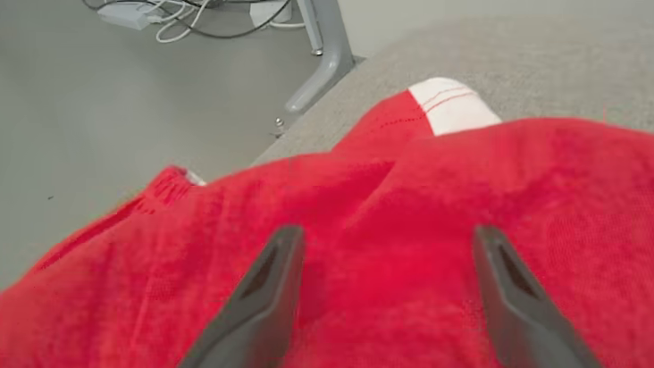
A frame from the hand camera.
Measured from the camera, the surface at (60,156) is 102.7 cm away.
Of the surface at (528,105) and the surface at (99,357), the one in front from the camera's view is the surface at (99,357).
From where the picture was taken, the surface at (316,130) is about 22.1 cm away.
